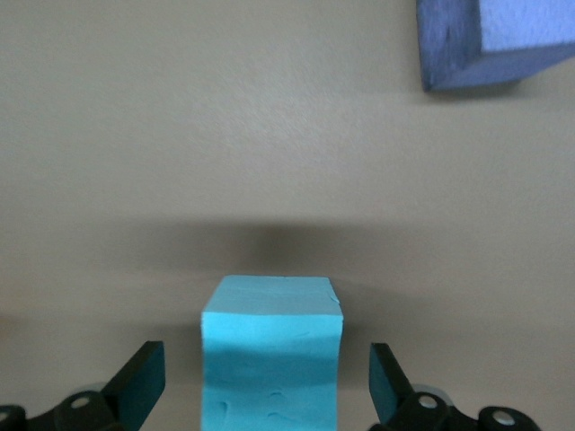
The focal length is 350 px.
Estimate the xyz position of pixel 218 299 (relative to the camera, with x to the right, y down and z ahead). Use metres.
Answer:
(-0.034, 0.038, 0.166)

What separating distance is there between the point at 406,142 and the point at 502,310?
12.0 cm

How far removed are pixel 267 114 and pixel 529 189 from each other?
0.160 metres

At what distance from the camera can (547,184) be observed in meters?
0.204

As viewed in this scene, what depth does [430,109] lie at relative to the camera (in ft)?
0.649

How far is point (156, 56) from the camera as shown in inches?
7.53

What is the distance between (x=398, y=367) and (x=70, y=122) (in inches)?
8.17

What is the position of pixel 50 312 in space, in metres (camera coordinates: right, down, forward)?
(-0.144, 0.056, 0.207)

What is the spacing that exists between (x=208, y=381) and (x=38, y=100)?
17.8 centimetres

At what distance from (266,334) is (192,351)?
0.085 meters

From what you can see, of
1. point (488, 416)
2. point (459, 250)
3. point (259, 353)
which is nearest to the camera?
point (488, 416)

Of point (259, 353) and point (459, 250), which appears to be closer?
point (259, 353)

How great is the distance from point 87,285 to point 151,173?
0.253 ft

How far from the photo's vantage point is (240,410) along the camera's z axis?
0.499ft

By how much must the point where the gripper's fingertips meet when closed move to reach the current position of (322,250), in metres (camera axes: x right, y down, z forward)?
(0.029, -0.044, 0.042)

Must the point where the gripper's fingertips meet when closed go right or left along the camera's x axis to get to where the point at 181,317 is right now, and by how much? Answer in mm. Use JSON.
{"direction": "left", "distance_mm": 55}

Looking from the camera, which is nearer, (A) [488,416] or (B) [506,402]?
(A) [488,416]

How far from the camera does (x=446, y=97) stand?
0.647ft

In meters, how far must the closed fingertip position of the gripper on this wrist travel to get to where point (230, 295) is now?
0.032

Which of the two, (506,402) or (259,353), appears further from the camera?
(506,402)

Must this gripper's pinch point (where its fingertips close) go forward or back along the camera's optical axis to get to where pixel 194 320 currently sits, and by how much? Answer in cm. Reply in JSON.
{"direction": "forward", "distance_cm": 4.5}

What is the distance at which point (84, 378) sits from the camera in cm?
21.2

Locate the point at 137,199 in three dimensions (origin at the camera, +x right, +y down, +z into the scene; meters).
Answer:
(-0.088, -0.011, 0.200)

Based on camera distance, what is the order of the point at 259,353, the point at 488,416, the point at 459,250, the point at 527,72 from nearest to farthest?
the point at 488,416
the point at 259,353
the point at 527,72
the point at 459,250

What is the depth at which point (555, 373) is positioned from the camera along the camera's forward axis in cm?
21.8

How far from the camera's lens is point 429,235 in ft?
0.677

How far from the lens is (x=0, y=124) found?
194mm
